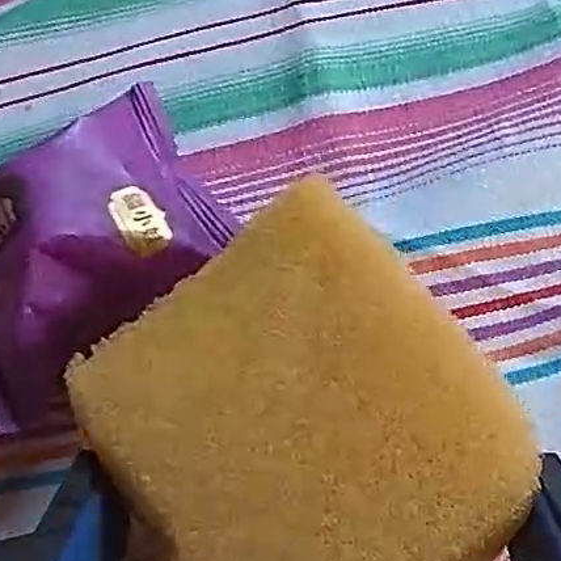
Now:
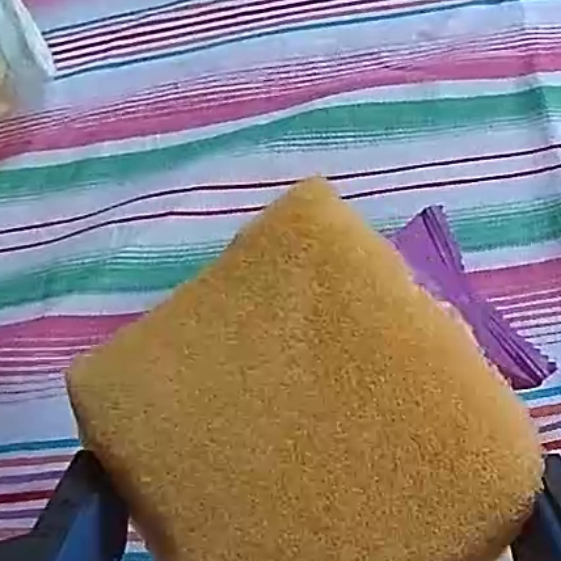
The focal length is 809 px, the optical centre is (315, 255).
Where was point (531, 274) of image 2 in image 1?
[263, 148]
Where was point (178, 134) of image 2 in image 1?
out of view
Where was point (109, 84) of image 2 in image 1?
out of view
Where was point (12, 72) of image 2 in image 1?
out of view
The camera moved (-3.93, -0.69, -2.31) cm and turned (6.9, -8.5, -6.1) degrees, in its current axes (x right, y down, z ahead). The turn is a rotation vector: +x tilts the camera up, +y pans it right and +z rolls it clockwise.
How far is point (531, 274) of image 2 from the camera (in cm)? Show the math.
Match in image 1: (263, 148)
Lens distortion: too large to triangulate
Depth ≈ 20.5 cm
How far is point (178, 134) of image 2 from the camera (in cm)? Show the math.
Match in image 1: out of view, so can't triangulate
Depth ≈ 25.8 cm
